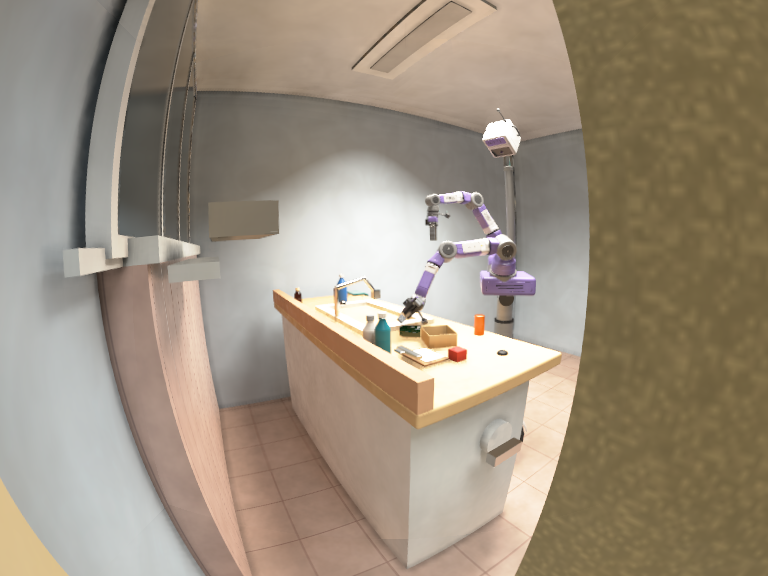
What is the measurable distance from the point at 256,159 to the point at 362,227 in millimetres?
1105

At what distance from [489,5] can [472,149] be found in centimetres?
228.7

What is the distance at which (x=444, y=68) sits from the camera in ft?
6.497

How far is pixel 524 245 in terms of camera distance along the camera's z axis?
3841 mm

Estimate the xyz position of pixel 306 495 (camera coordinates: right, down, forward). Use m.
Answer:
(-0.422, 1.130, 1.456)

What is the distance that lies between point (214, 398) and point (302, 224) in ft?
5.118

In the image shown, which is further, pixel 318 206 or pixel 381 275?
pixel 381 275

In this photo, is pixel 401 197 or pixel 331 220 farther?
pixel 401 197

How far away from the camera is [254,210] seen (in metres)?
0.769

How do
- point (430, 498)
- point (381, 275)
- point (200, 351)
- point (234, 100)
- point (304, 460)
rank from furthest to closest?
point (381, 275)
point (234, 100)
point (304, 460)
point (200, 351)
point (430, 498)

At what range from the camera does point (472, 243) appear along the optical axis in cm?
156.8

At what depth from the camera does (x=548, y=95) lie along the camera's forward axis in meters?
2.216

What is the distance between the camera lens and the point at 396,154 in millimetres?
2914

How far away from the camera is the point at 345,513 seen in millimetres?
1336

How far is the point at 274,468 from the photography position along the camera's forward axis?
1.668m

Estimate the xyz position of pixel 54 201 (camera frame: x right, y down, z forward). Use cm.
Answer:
(-52.5, -13.8, 30.1)

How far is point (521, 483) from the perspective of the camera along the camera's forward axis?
1455mm

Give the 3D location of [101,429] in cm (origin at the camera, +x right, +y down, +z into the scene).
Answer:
(-53.5, 26.8, 39.5)

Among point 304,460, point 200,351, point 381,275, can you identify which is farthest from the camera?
point 381,275

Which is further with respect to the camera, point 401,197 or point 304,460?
point 401,197

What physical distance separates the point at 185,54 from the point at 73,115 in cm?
119.5

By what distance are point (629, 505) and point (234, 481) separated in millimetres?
2025

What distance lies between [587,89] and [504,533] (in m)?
1.683
